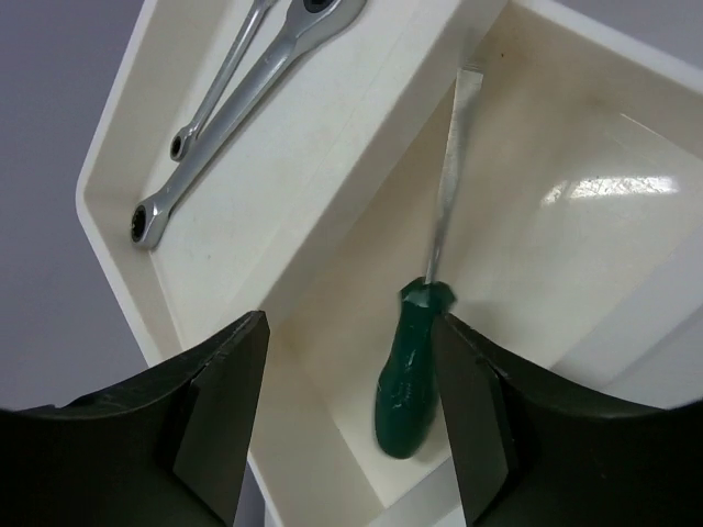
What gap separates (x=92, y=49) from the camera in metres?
0.477

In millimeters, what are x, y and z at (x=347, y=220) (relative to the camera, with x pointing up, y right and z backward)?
(17, 0, -172)

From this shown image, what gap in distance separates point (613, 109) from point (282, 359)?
21.6 cm

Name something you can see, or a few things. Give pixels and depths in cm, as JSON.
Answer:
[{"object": "screwdriver", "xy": [409, 373], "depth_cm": 19.8}]

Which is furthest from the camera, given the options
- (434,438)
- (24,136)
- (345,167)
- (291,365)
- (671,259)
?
(24,136)

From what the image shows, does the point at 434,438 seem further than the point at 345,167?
Yes

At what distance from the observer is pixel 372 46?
0.170m

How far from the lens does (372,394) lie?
0.807ft

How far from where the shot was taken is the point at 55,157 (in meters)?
0.445

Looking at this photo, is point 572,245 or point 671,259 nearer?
point 671,259

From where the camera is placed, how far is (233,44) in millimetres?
239

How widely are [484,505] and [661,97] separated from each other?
0.133 metres

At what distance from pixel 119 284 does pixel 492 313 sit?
0.735ft

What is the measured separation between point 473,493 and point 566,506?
44mm

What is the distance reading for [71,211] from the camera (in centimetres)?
45.3

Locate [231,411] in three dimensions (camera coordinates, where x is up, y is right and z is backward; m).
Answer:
(-0.038, -0.030, -0.110)

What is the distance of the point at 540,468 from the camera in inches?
2.54

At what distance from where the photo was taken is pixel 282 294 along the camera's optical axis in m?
0.187
